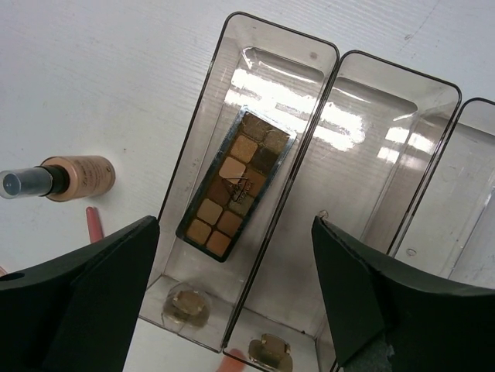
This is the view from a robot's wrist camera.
Does moving the tan bottle @ (64, 178) a short way to the right in the image take it farther from the brown-gold palette @ (257, 143)?
Answer: No.
In this photo, which edge of the tan bottle @ (64, 178) faces toward the brown-gold palette @ (257, 143): left or right?
Answer: Right.
